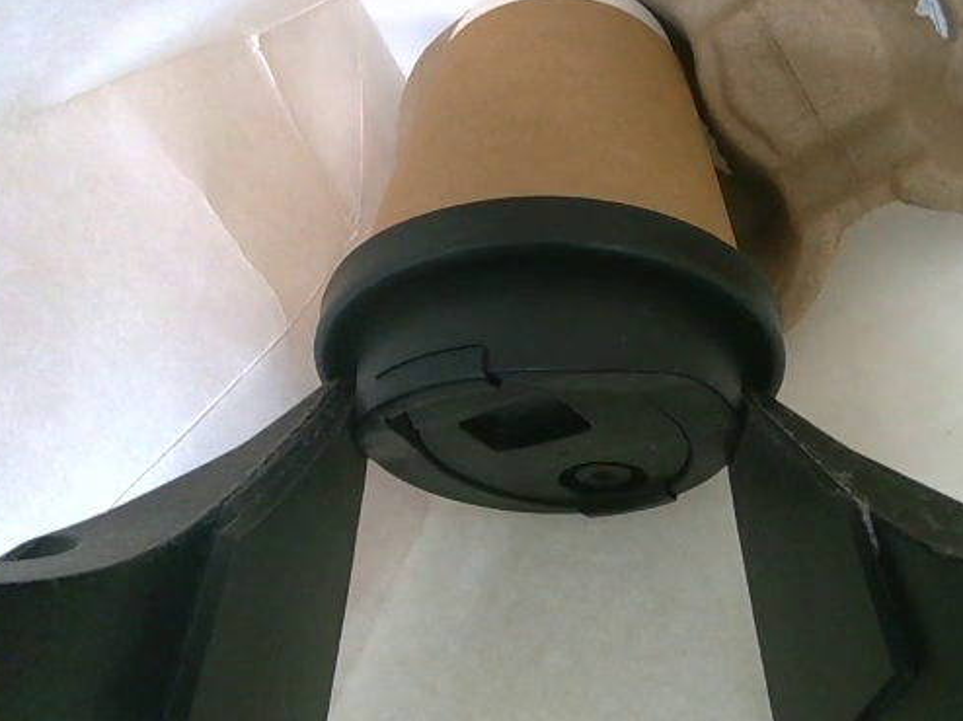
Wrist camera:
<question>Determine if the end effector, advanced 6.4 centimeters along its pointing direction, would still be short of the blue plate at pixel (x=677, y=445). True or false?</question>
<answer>There isn't a blue plate in this view.</answer>
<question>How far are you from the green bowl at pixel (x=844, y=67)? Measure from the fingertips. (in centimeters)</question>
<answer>I don't see a green bowl.</answer>
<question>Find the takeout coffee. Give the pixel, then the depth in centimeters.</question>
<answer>(x=550, y=127), 14.9 centimeters</answer>
